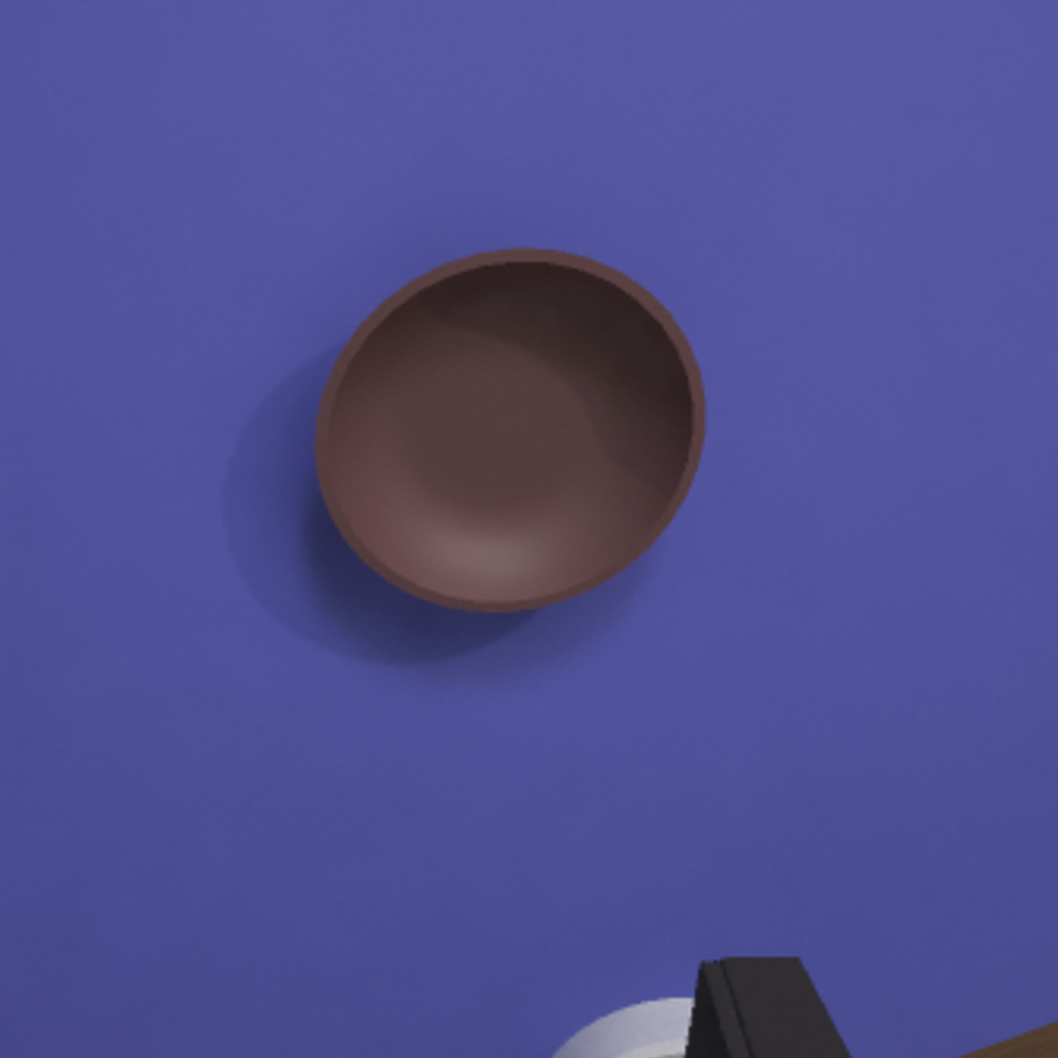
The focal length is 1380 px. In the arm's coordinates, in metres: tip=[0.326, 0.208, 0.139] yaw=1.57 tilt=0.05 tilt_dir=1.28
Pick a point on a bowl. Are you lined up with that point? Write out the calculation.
Bowl: at (510, 431)
Where the gripper would land: (267, 315)
Offset right in the picture: about 0.059 m
Offset up in the picture: about -0.029 m
Picture right, in the arm's axes = (cos(yaw), sin(yaw)) = (cos(1.57), sin(1.57)) = (0.001, 1.000)
Picture up, in the arm's axes = (-sin(yaw), cos(yaw)) = (-1.000, 0.001)
Move = offset right * picture right + offset up * picture up = 0.059 * (0.001, 1.000) + (-0.029) * (-1.000, 0.001) = (0.029, 0.059) m
Target = tip + move = (0.326, 0.208) + (0.029, 0.059) = (0.355, 0.267) m
Length of the move = sqrt(0.029^2 + 0.059^2) = 0.066 m
Lined up (within 0.02 m)? 0.066 >= 0.02, so no
